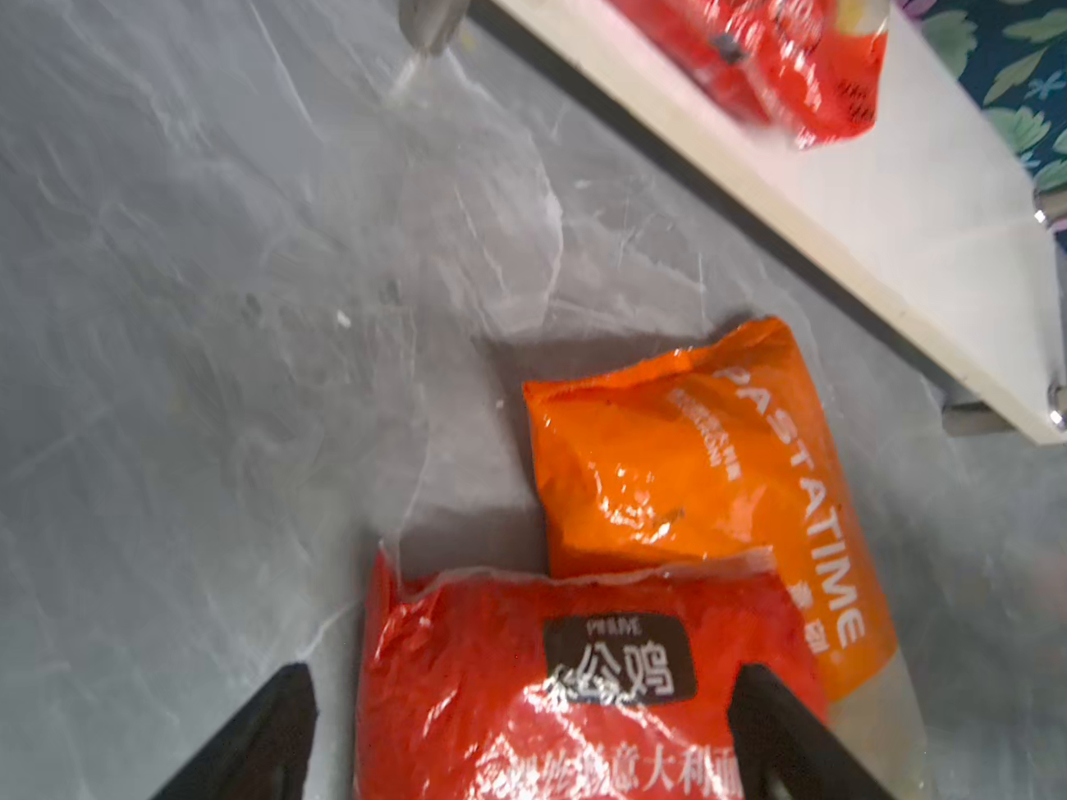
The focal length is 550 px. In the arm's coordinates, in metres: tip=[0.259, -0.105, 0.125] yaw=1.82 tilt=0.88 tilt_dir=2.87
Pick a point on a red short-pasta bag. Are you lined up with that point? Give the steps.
Red short-pasta bag: at (547, 752)
Where the gripper would land if lowered straight down: (371, 634)
Error right in the image ≈ 0.045 m
Error up in the image ≈ -0.031 m
Image right, in the arm's axes = (cos(yaw), sin(yaw)) = (cos(1.82), sin(1.82)) = (-0.247, 0.969)
Image up, in the arm's axes = (-sin(yaw), cos(yaw)) = (-0.969, -0.247)
Move = error right · image right + error up · image up = 0.045 · (-0.247, 0.969) + (-0.031) · (-0.969, -0.247) = (0.019, 0.051) m
Goal = tip + move = (0.259, -0.105) + (0.019, 0.051) = (0.278, -0.054) m
Length of the move = √(0.019² + 0.051²) = 0.054 m
Lined up (within 0.02 m)? 0.054 ≥ 0.02, so no
